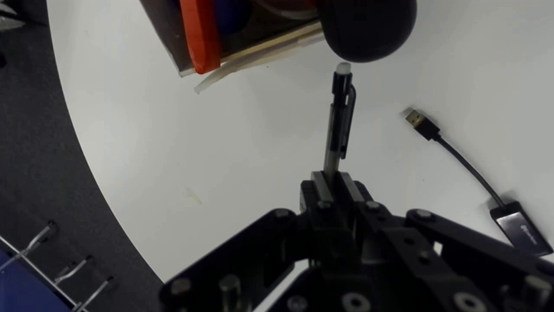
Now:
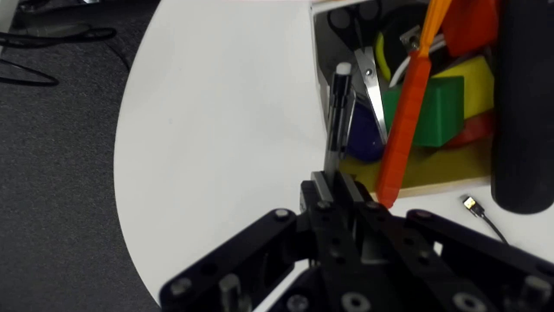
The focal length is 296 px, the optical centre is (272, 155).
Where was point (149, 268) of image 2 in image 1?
[115, 202]
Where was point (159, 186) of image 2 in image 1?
[98, 109]
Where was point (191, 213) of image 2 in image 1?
[130, 140]
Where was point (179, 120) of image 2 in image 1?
[93, 31]
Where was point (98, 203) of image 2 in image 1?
hidden
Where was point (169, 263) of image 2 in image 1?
[128, 197]
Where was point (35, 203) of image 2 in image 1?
hidden
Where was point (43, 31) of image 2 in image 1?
out of view
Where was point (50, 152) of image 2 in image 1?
hidden
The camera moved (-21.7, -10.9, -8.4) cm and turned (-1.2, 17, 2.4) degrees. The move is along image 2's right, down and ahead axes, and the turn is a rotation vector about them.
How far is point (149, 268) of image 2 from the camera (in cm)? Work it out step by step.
In image 1: (115, 202)
Lens distortion: small
Corrected for the turn = (115, 202) rotated by (1.2, -17, -2.4) degrees = (-20, 217)
Parallax in x = -20 − 149 = -169 px
Pixels from centre = -20 − 272 = -292 px
Depth = (focal length × move right − pixels from centre × move ahead) / parallax = (296 × (-21.7) − (-292) × (-8.4)) / (-169) = (-6423.2 − 2452.8) / (-169) = -8876 / (-169) = 52.5 cm
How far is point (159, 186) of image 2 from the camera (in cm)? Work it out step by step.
In image 1: (98, 109)
Lens distortion: small
Corrected for the turn = (98, 109) rotated by (1.2, -17, -2.4) degrees = (-54, 101)
Parallax in x = -54 − 159 = -213 px
Pixels from centre = -54 − 272 = -326 px
Depth = (focal length × move right − pixels from centre × move ahead) / parallax = (296 × (-21.7) − (-326) × (-8.4)) / (-213) = (-6423.2 − 2738.4) / (-213) = -9161.6 / (-213) = 43.0 cm
